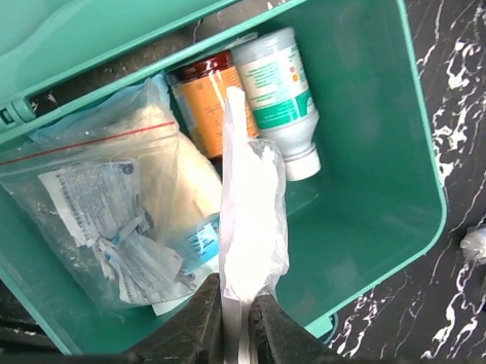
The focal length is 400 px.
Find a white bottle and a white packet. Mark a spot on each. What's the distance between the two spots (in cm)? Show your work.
White bottle: pixel (268, 63), depth ≈ 25.3 cm
White packet: pixel (253, 212), depth ≈ 14.0 cm
Offset in the image plane ≈ 10.1 cm
Depth offset = 25.3 - 14.0 = 11.3 cm
Distance = sqrt(offset in the image plane^2 + depth offset^2) = sqrt(10.1^2 + 11.3^2) = 15.2 cm
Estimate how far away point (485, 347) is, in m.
0.504
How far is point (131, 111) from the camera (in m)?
0.215
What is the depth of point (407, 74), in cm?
20.4
